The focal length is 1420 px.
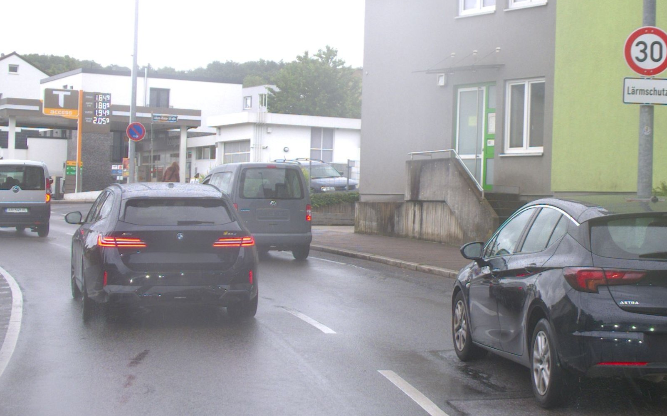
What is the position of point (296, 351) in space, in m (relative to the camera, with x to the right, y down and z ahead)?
(-0.38, 1.45, 14.46)

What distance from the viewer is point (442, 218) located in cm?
3179

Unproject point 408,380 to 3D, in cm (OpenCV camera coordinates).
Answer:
(61, 137, 1145)

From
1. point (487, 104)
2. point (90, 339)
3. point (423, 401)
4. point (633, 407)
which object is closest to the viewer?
point (633, 407)

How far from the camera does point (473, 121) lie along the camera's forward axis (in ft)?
109

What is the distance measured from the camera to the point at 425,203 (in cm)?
3276

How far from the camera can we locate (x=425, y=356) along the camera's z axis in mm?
12759

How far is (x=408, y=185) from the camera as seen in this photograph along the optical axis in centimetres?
3483

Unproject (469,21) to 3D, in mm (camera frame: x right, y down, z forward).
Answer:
(3154, -4317, 33081)

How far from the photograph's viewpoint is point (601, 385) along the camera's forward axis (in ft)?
28.8

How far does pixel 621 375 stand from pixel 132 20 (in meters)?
37.3

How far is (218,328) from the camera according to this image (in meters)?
14.7

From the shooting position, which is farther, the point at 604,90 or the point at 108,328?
the point at 604,90

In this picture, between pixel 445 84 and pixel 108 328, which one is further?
pixel 445 84

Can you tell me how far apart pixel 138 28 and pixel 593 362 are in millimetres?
37192

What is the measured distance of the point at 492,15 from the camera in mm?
32344

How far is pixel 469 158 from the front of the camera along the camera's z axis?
3060 cm

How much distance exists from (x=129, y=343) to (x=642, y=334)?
21.1ft

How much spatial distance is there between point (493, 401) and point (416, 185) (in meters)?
24.5

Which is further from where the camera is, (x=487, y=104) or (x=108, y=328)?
(x=487, y=104)

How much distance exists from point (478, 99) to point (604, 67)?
294 inches

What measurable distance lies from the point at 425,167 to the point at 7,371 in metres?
21.6

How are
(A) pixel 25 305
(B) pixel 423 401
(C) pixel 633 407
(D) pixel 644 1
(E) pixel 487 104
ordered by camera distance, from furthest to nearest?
(E) pixel 487 104 > (D) pixel 644 1 > (A) pixel 25 305 > (B) pixel 423 401 > (C) pixel 633 407
